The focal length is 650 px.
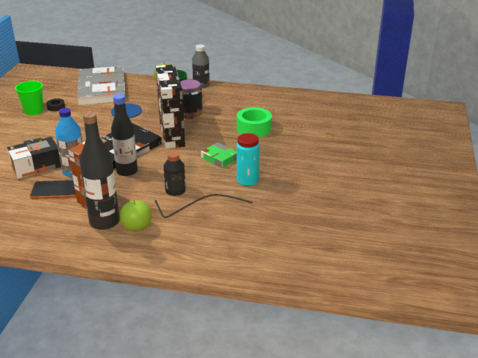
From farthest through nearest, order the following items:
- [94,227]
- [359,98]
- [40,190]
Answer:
[359,98] → [40,190] → [94,227]

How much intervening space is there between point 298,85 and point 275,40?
822mm

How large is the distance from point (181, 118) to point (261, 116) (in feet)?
0.93

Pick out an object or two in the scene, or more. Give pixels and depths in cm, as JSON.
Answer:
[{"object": "jar", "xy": [192, 98], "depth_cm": 205.4}]

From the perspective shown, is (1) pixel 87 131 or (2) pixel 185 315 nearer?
(1) pixel 87 131

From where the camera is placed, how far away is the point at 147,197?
173.4cm

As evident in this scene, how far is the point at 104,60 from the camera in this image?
480.6cm

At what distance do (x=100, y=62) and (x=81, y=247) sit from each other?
3439 millimetres

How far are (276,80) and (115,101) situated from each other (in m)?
2.91

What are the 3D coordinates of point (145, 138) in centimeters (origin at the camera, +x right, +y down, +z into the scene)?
(-27.8, -12.1, 194.4)

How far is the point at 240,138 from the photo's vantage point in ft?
5.65

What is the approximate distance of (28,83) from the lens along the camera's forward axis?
2.13 meters

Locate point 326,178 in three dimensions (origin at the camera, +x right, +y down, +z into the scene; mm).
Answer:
(242, -1, 1810)

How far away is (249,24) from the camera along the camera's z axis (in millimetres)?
5428

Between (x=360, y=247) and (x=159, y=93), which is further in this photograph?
(x=159, y=93)

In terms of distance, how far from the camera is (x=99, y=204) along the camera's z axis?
1.57m

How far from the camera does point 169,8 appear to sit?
18.920 ft

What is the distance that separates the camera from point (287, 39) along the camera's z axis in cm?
513.6
